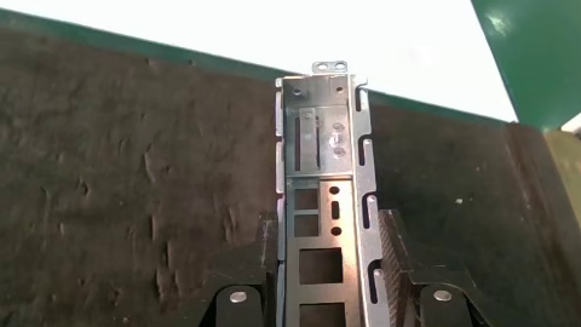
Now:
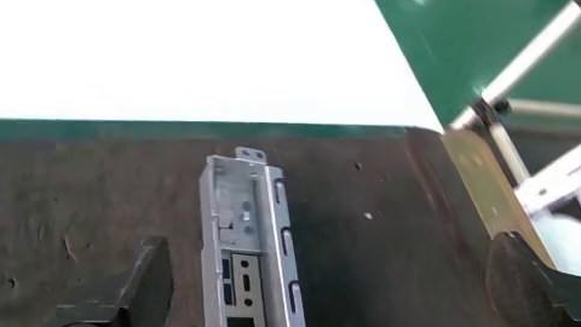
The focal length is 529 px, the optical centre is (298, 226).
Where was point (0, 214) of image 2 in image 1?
[84, 119]
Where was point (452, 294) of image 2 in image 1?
[539, 301]
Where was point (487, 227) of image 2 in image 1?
out of view
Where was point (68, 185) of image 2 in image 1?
[156, 104]
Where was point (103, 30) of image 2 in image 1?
out of view
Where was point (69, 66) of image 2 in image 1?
out of view
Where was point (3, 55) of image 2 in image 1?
out of view
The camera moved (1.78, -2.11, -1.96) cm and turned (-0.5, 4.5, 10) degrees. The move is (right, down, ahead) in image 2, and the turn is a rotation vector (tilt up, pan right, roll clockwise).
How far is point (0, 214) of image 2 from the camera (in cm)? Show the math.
Same point in image 1: (84, 119)
Lens distortion: small
With the camera's turn undone = (84, 119) rotated by (0.5, -4.5, -10) degrees = (17, 154)
Parallax in y = 154 - 214 = -60 px
Pixels from centre = 154 - 226 = -72 px
Depth = (focal length * move down - pixels from centre * move ahead) / parallax = (529 * (-2.11) - (-72) * (-1.96)) / (-60) = (-1116.19 - 141.12) / (-60) = -1257.31 / (-60) = 21.0 cm
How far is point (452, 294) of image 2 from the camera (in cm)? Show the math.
Same point in image 1: (539, 301)
Lens distortion: small
With the camera's turn undone = (539, 301) rotated by (0.5, -4.5, -10) degrees = (499, 256)
Parallax in x = 499 - 452 = 47 px
Pixels from centre = 499 - 298 = 201 px
Depth = (focal length * move right - pixels from centre * move ahead) / parallax = (529 * 1.78 - 201 * (-1.96)) / 47 = (941.62 - (-393.96)) / 47 = 1335.58 / 47 = 28.4 cm
